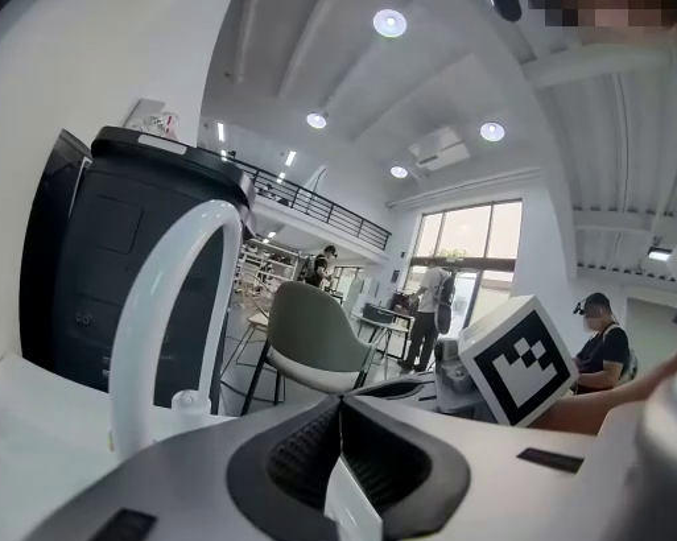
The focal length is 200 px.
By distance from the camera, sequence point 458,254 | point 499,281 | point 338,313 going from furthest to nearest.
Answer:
point 458,254, point 499,281, point 338,313

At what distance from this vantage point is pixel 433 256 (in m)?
5.67

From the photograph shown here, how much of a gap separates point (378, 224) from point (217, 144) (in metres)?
5.57

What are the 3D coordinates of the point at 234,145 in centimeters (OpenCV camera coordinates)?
(-292.1, -363.8, 495.9)

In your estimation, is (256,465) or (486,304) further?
(486,304)

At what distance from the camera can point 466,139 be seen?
3.90 metres

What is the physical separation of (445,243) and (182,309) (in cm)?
621.3

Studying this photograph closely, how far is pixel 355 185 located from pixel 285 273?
3.48 metres

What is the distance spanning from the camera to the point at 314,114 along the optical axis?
425.3 cm

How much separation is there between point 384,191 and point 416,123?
8.712 feet

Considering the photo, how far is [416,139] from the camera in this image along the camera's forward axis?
15.004 ft

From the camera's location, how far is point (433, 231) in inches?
232.49

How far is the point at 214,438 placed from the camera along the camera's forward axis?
0.05 metres

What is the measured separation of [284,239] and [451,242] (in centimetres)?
493.9

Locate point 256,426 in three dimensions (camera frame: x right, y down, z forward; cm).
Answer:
(-3.1, 5.8, 5.8)

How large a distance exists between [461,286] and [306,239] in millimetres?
4601

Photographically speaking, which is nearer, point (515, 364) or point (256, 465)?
point (256, 465)

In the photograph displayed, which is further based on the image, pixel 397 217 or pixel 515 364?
pixel 397 217

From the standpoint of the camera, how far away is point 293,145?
5.15 metres

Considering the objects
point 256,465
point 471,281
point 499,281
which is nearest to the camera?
point 256,465

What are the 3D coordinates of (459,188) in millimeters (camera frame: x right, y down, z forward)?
(3261, -2318, 4845)

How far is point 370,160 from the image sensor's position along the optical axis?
19.409 feet

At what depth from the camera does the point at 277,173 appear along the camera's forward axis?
5632mm
